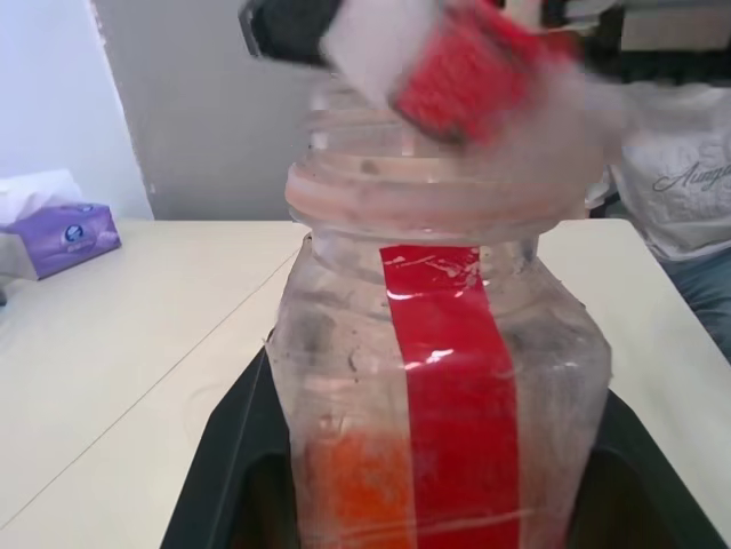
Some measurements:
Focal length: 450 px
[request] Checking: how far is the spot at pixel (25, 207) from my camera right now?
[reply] 0.553 metres
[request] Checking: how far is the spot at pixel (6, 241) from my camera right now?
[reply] 0.525 metres
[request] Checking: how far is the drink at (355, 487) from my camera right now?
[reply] 0.060 metres
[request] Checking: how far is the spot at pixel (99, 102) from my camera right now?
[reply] 0.731 metres
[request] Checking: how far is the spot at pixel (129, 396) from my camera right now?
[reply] 0.329 metres
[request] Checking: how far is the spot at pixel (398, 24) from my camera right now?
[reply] 0.068 metres
